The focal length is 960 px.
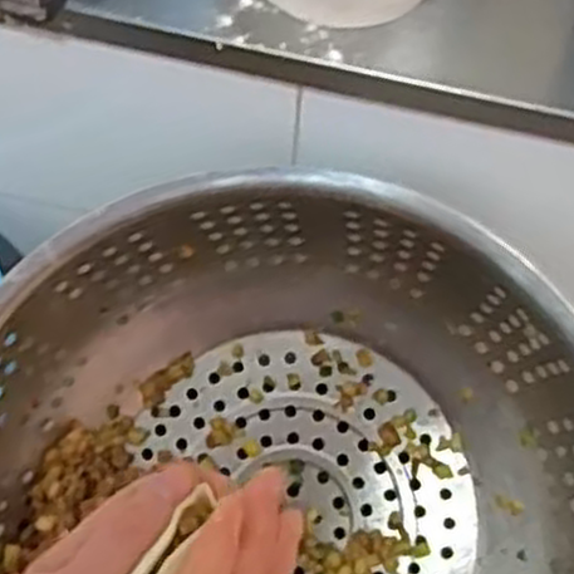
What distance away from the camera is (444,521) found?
0.610 m

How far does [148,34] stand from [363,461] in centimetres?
29.8

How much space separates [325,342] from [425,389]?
6.9 cm

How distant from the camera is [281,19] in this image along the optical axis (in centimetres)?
47.4

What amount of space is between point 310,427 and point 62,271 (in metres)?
0.188

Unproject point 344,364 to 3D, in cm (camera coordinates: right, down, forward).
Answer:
(3.7, 4.8, 62.1)

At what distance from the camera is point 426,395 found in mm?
615

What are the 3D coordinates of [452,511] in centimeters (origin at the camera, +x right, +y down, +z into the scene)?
(10.3, 13.7, 61.0)

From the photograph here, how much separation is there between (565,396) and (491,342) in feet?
0.175

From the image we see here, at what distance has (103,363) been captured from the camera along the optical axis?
622 mm

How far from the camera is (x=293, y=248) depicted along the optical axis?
0.590 meters

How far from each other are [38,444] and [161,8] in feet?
0.955

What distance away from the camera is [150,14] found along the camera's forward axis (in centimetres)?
47.7

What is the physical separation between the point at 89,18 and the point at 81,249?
0.131 meters

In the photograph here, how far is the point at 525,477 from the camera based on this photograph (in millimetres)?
593

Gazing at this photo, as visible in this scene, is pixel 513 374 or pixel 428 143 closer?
pixel 513 374

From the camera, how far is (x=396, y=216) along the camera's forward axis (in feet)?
1.714

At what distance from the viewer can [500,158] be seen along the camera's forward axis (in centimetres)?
82.9

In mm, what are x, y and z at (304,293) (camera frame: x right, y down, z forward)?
(12, 3, 611)
